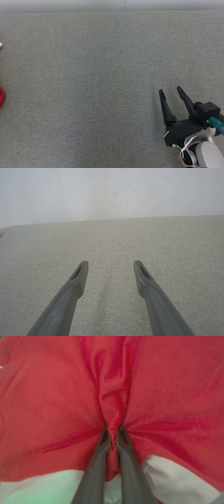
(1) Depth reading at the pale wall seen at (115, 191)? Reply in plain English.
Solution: 42.4 centimeters or so.
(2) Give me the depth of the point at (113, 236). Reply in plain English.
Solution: Around 25.3 centimeters.
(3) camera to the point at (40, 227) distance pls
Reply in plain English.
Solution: Maybe 37.6 centimeters.
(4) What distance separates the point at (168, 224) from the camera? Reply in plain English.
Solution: The camera is 26.7 centimeters from the point at (168, 224).
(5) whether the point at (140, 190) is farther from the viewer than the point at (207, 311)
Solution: Yep
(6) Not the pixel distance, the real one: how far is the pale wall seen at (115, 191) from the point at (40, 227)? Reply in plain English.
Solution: The distance is about 29.0 centimeters.
